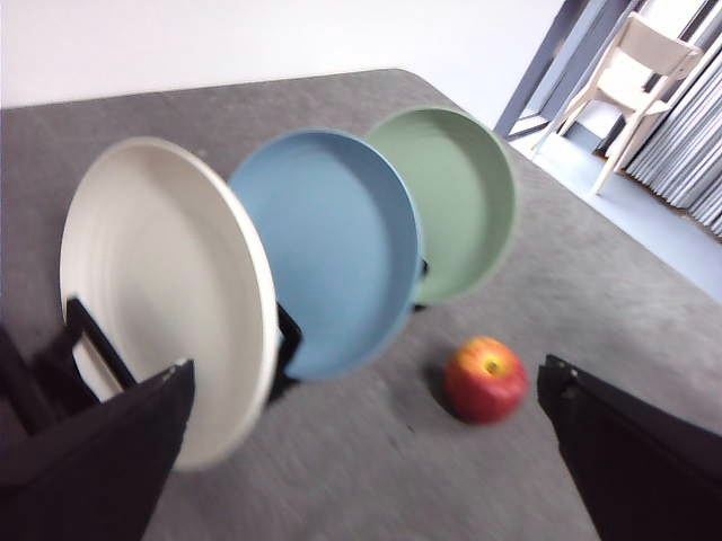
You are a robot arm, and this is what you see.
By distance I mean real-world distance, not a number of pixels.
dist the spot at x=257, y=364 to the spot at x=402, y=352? Somewhere around 253mm.
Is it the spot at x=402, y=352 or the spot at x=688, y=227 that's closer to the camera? The spot at x=402, y=352 sits closer.
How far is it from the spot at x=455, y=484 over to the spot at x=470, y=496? Roughly 16mm in a straight line.
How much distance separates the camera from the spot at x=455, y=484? Maybe 436mm.
